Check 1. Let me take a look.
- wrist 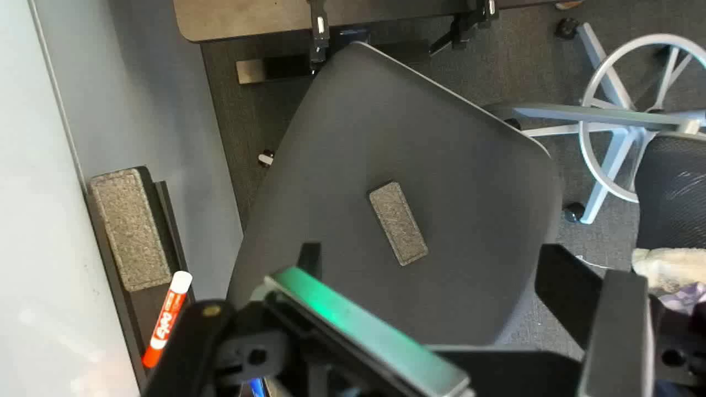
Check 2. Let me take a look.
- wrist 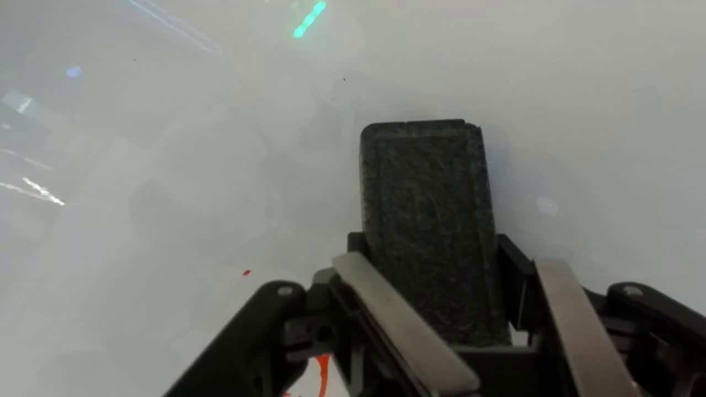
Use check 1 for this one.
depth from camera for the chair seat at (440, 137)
I'd estimate 61 centimetres.
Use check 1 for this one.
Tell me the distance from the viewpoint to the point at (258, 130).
130 centimetres or so.
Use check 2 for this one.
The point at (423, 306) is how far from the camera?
Roughly 14 centimetres.
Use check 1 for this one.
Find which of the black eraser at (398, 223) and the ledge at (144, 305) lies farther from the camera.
The black eraser is the more distant one.
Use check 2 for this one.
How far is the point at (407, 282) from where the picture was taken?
It's roughly 15 centimetres from the lens.
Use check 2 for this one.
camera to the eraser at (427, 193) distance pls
The depth is 15 centimetres.
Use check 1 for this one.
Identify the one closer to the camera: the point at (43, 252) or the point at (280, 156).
The point at (43, 252) is the nearer one.
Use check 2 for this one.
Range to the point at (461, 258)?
The depth is 15 centimetres.
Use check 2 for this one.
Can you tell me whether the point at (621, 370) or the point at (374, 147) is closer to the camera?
Looks like the point at (621, 370).
